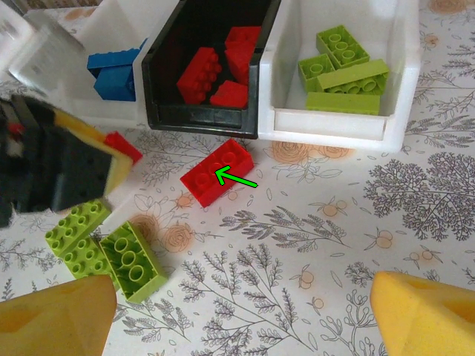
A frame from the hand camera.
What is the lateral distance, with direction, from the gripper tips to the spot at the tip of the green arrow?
left by 2.0 cm
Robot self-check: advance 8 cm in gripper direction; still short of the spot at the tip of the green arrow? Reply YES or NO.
YES
